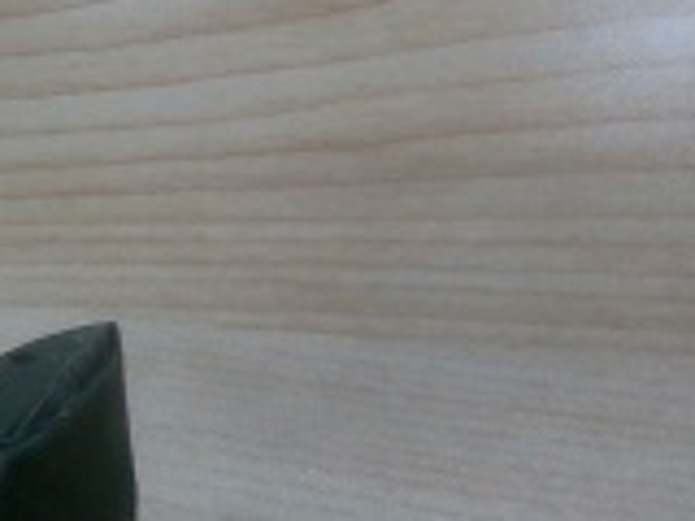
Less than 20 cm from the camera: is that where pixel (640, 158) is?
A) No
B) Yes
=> B
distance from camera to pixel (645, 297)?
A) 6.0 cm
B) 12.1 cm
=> B
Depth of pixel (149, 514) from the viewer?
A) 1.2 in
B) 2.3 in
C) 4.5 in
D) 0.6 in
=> C
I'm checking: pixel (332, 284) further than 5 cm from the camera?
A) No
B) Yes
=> B
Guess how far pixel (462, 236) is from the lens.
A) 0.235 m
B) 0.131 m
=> B
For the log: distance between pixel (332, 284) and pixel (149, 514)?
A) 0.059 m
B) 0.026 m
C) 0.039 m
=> C
